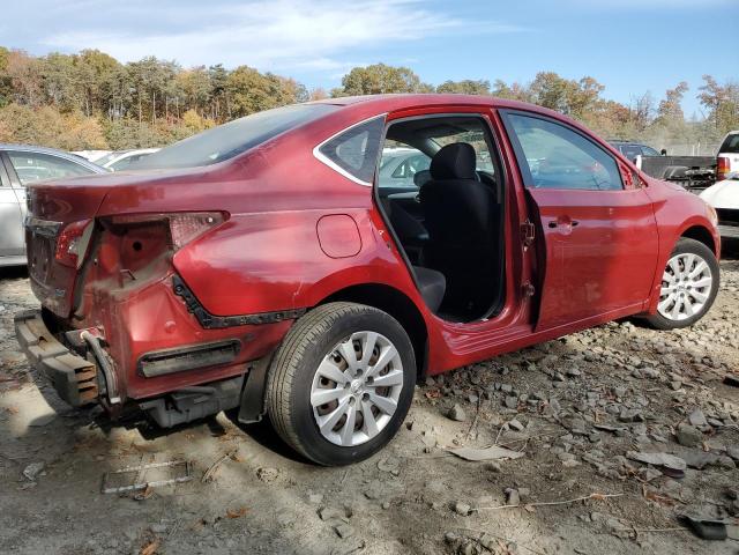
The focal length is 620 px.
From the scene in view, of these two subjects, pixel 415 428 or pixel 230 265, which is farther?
pixel 415 428

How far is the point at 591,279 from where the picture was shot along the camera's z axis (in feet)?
12.3

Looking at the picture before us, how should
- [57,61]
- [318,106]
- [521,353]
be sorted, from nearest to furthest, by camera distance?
1. [318,106]
2. [521,353]
3. [57,61]

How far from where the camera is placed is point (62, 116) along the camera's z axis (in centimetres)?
5356

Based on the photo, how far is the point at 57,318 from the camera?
9.27 ft

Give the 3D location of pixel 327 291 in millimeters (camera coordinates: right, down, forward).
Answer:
(-177, 61, 2607)

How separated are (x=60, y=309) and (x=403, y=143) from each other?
2.50 metres

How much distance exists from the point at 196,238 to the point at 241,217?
191mm

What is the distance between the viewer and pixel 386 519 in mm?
2408

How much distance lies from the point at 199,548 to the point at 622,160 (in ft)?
11.3

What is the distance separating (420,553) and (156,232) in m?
1.50

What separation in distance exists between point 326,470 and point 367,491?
0.25 metres

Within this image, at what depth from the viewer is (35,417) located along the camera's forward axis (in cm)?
335

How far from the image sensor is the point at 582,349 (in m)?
4.27

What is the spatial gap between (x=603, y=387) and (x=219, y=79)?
68.3 meters

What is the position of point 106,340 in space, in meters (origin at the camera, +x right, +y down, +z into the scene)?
(-0.99, 0.24, 2.34)

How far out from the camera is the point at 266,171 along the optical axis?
8.26ft

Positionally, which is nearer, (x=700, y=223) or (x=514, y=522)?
(x=514, y=522)

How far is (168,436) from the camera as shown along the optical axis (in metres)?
3.10

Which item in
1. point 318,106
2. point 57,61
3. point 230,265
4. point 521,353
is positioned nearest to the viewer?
point 230,265

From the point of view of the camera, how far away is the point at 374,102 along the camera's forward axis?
9.87ft

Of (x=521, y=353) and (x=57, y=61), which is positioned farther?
(x=57, y=61)

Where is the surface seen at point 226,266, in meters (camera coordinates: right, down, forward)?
(-0.54, -0.04, 2.33)
